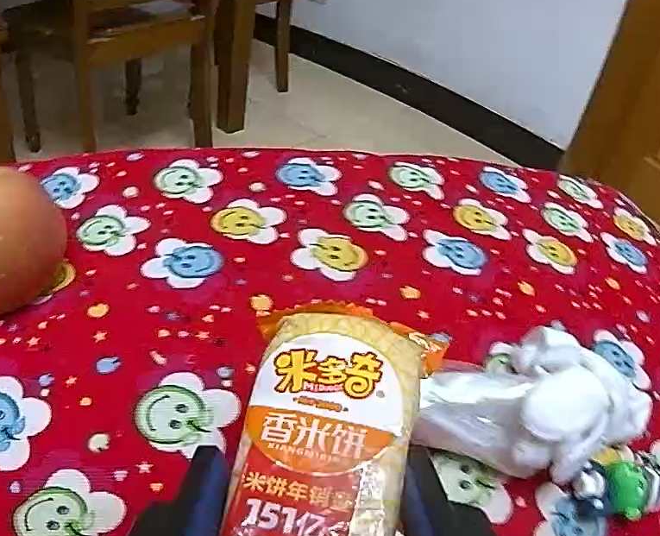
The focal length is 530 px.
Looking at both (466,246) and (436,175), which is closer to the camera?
(466,246)

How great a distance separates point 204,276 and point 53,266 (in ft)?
0.23

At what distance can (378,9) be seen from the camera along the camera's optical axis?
1783 mm

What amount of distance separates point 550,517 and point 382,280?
136 mm

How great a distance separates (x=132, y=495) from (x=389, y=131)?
163.7 centimetres

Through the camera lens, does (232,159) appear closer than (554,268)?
No

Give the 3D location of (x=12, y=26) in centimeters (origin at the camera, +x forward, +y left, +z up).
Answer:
(99.7, 73.4, 59.3)

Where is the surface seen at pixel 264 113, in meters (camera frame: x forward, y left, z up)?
(1.641, 0.206, 0.496)

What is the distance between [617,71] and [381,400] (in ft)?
5.18

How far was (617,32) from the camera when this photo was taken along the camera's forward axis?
1.27 meters

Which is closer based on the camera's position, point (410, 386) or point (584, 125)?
point (410, 386)

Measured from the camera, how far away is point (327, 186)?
0.32 meters

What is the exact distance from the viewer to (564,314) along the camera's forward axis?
0.876ft

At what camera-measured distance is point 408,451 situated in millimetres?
113

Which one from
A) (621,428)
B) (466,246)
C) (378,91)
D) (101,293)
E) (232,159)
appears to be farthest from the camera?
(378,91)

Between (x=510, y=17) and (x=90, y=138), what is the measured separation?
1.28 m

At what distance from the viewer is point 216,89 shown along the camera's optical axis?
1510 millimetres

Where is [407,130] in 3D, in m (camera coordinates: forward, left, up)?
(1.716, -0.257, 0.458)

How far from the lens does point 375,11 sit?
1790 millimetres

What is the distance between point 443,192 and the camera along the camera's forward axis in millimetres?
337

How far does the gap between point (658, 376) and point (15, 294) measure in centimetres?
31.9

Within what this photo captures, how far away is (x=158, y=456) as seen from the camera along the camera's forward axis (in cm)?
17.1

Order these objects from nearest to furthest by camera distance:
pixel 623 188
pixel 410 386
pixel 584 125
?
pixel 410 386 → pixel 584 125 → pixel 623 188
